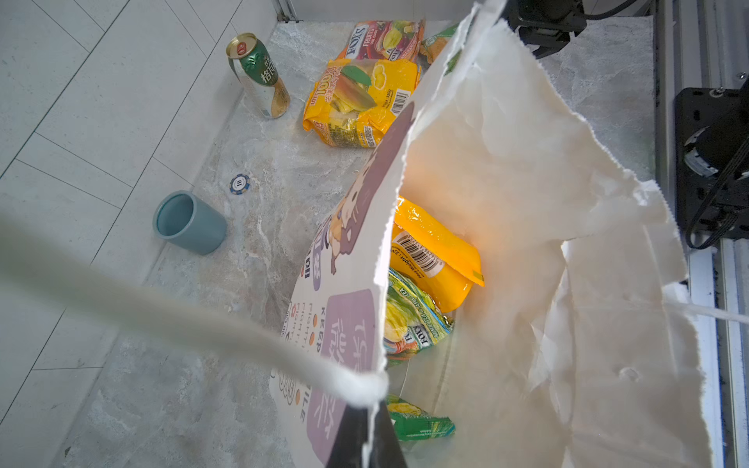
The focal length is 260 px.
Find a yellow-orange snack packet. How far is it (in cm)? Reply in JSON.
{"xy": [430, 254], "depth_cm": 25.1}
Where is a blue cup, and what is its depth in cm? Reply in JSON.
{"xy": [196, 223], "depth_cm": 39.5}
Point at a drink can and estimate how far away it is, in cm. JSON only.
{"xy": [251, 62], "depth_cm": 43.3}
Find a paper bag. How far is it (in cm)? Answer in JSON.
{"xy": [519, 153], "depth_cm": 16.7}
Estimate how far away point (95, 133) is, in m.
0.393
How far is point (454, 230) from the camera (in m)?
0.277
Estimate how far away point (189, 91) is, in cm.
50.2
